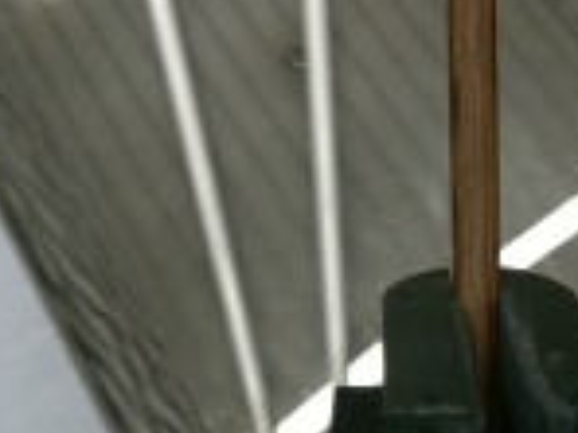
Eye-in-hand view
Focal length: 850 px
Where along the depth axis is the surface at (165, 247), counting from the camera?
0.246 meters
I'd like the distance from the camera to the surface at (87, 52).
0.275 meters
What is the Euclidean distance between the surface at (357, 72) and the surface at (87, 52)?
0.084 meters
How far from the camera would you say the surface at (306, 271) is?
0.236 meters
